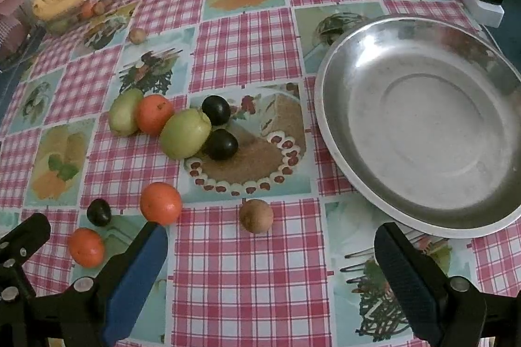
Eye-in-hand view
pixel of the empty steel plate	[428, 126]
